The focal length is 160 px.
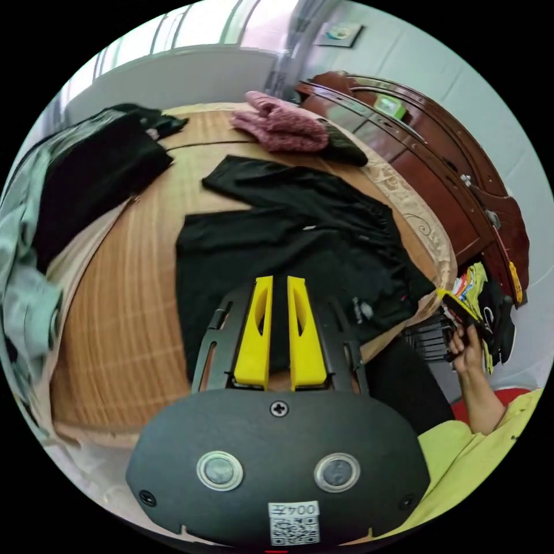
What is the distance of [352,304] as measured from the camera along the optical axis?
273mm

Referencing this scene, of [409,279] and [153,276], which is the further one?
[409,279]

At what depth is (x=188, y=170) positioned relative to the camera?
1.096ft

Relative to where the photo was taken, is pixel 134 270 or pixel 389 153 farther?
pixel 389 153

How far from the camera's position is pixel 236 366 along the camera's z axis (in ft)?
0.210

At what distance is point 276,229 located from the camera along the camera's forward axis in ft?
1.000

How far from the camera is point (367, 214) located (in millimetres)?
412

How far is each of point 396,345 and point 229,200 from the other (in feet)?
1.641

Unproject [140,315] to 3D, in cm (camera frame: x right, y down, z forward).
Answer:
(-20.9, 5.2, 18.8)

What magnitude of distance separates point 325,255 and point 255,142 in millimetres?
517

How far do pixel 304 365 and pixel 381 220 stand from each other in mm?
524

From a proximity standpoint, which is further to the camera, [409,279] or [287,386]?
[409,279]

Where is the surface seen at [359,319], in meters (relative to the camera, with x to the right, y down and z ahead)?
(0.145, 0.068, 0.265)

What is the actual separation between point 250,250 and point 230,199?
5.66 inches

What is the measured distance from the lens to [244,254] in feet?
0.888

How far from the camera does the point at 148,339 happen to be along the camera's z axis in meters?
0.179

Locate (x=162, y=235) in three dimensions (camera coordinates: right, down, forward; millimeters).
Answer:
(-218, -87, 251)

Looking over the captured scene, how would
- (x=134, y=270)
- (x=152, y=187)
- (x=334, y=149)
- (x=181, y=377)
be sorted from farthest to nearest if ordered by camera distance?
(x=334, y=149) → (x=152, y=187) → (x=134, y=270) → (x=181, y=377)

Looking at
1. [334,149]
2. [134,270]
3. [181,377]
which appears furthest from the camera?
[334,149]

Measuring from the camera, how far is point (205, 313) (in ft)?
0.711

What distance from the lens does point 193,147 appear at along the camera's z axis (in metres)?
0.380

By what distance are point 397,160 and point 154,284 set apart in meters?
1.101

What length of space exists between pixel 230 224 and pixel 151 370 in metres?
0.275
